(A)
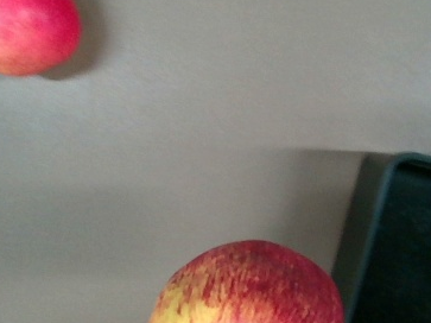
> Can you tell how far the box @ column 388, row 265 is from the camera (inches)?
14.3
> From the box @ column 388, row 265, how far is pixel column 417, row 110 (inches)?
5.0
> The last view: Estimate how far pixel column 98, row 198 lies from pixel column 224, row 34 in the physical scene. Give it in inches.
6.4
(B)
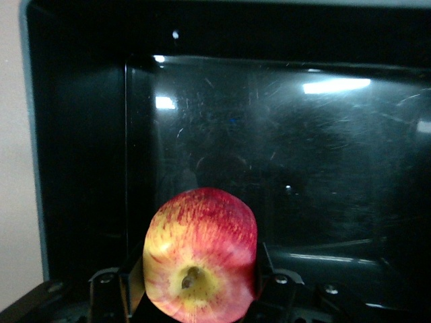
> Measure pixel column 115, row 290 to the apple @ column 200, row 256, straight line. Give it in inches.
1.6
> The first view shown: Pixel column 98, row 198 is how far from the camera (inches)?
15.1
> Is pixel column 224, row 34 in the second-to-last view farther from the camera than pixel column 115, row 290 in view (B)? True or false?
true
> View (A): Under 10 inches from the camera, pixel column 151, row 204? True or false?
false
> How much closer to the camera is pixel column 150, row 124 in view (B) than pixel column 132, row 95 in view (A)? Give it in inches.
5.5
